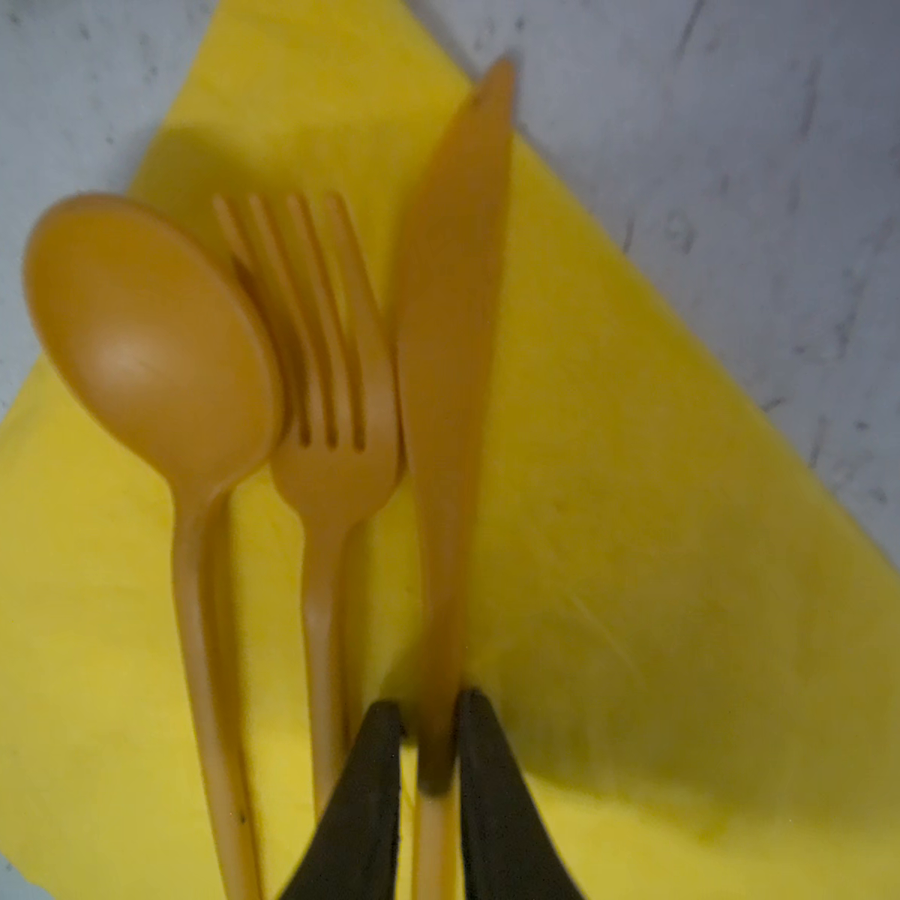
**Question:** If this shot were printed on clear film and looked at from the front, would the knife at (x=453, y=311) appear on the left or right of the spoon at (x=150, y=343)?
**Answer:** right

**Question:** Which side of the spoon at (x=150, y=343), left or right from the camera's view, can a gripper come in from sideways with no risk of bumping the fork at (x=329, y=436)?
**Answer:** left

